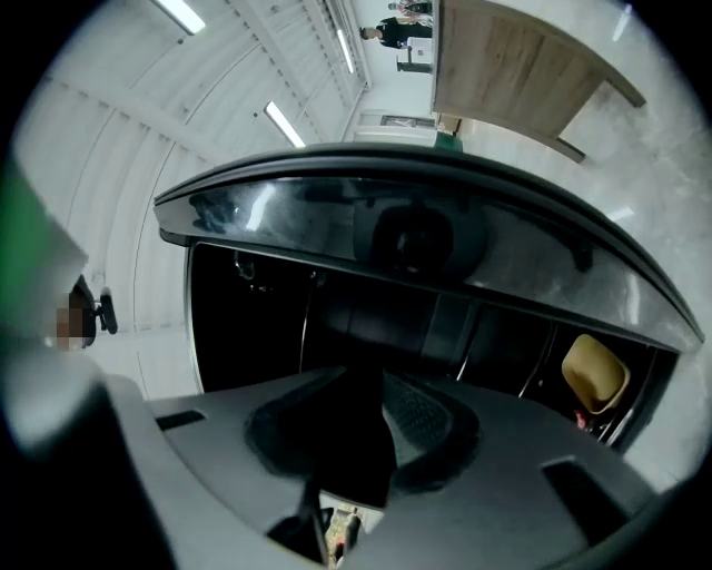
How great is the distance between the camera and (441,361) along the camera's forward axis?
343 mm

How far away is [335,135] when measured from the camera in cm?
306.1

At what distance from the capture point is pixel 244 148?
58.95 inches

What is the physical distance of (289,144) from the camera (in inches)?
79.84

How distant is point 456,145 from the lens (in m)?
2.396

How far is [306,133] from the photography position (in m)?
2.406

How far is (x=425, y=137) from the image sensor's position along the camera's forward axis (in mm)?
3023
